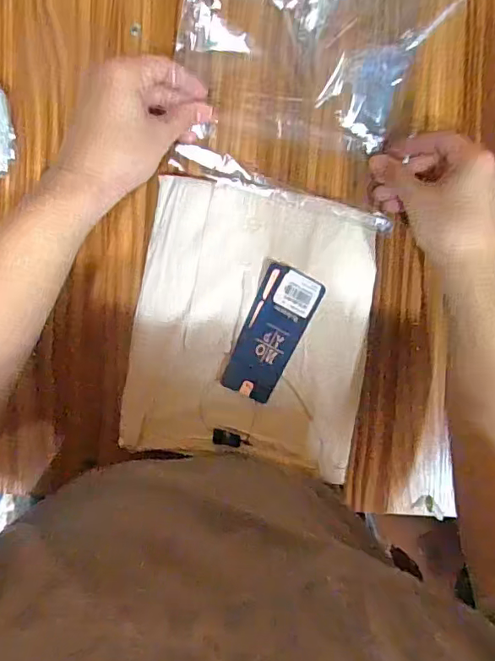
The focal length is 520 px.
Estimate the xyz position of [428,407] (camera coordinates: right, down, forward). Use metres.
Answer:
(0.176, 0.075, 0.504)

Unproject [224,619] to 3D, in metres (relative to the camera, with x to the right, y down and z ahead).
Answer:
(-0.012, 0.144, 0.259)

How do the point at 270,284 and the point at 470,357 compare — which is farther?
the point at 270,284

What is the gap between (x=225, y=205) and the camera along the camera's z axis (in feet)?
1.554

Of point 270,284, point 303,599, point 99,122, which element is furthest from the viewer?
point 270,284

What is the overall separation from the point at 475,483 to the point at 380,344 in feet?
0.526

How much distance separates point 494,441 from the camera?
0.382 meters

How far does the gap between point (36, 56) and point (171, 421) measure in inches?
14.19

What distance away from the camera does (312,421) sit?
0.470m

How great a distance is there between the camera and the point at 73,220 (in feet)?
1.189

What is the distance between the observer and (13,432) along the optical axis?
49.6 centimetres

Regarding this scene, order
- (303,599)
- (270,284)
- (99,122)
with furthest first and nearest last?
(270,284)
(99,122)
(303,599)

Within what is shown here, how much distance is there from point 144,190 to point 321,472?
0.310 metres

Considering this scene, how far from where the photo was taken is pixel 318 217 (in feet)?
1.557

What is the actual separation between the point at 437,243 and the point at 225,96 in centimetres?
24.3

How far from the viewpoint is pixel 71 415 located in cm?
49.8

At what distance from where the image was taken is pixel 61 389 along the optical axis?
0.497 metres

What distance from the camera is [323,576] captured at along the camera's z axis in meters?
0.291

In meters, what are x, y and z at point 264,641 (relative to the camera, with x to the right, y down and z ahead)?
(0.008, 0.145, 0.242)

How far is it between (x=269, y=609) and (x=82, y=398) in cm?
29.6

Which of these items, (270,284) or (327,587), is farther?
(270,284)

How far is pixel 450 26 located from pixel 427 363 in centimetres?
32.1

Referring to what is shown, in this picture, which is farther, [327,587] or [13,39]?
[13,39]
